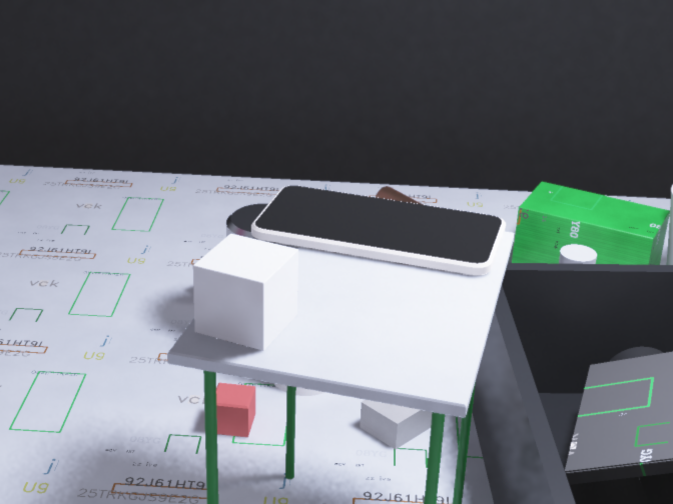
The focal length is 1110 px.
I'd like to know which is nearer the camera: the cube seen at [245, 291] or the phone seen at [382, 229].
The cube

I'd like to know which is nearer the camera: the box seen at [588, 226] or the surface at [374, 56].
The box seen at [588, 226]

I'd like to know which is nearer the camera: the surface at [549, 386] or the surface at [434, 46].
The surface at [549, 386]

I'd like to know which is nearer the camera: the surface at [125, 64] or the surface at [535, 257].
The surface at [535, 257]

I'd like to know which is nearer the camera: the surface at [659, 191] or the surface at [552, 229].
The surface at [552, 229]

